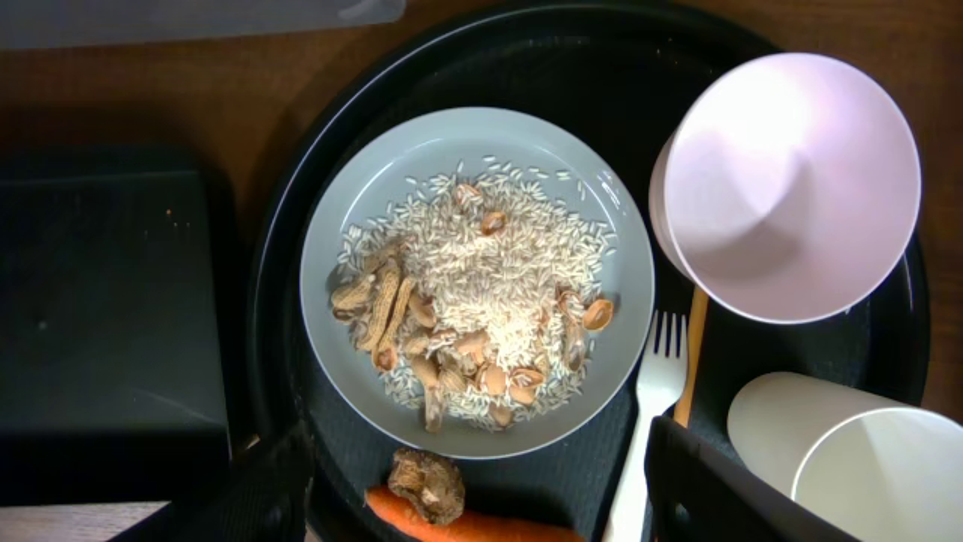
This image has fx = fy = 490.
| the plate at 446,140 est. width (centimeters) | 18.7 |
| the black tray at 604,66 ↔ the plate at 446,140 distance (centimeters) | 9.6 |
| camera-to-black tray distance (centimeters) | 26.6 |
